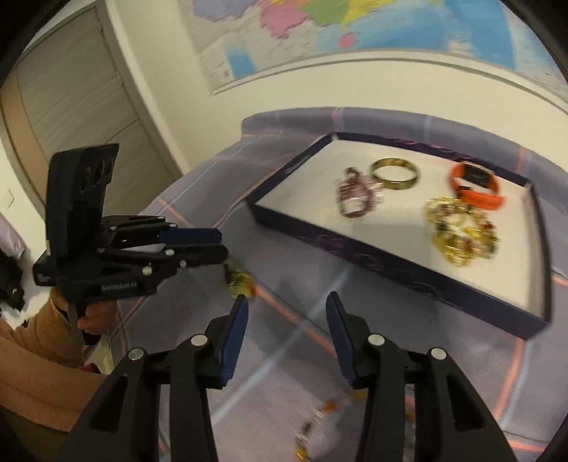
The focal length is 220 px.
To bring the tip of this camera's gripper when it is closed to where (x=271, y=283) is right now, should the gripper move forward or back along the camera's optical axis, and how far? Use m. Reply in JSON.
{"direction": "forward", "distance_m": 0.057}

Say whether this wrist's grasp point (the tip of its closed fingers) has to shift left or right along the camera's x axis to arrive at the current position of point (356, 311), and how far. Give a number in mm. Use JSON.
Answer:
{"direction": "right", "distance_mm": 50}

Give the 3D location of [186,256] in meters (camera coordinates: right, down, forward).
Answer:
(-0.077, 0.008, 0.158)

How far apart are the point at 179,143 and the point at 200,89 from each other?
63.5 cm

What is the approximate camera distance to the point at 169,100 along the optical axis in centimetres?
81.3

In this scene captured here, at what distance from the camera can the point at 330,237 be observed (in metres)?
0.170

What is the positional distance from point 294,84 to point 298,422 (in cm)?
53.7

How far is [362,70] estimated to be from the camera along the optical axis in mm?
263

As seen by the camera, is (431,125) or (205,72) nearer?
(431,125)

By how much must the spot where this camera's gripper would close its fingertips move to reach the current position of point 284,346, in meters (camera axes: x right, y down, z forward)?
(-0.001, 0.036, 0.016)

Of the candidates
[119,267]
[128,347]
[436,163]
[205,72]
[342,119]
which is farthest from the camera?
[205,72]

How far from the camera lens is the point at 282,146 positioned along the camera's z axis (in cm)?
37.0

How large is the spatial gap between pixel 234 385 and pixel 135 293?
9.6cm

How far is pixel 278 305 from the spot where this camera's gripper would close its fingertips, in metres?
0.043

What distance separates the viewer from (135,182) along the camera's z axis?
1.086m

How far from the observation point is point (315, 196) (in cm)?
24.4

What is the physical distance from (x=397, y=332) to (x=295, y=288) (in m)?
0.088

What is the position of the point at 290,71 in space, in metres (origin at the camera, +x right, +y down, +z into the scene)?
(0.011, -0.372, 0.355)

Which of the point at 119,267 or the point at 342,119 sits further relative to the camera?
the point at 342,119

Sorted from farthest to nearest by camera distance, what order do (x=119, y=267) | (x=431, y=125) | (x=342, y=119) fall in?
(x=342, y=119) → (x=431, y=125) → (x=119, y=267)

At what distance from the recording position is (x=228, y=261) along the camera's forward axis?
218 millimetres

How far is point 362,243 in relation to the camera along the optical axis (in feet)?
0.480

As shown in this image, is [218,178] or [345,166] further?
[218,178]

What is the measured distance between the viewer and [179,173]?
4.218ft

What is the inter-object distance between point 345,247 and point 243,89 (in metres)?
0.563

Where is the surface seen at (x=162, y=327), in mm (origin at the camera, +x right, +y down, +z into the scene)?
(-125, 82, 184)

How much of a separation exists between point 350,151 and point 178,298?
0.970 ft
